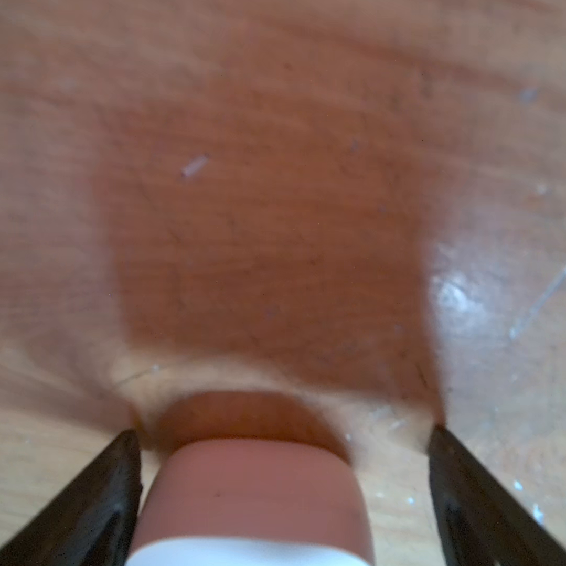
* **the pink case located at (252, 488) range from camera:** 8.0 cm
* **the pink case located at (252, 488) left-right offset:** 0.7 cm left
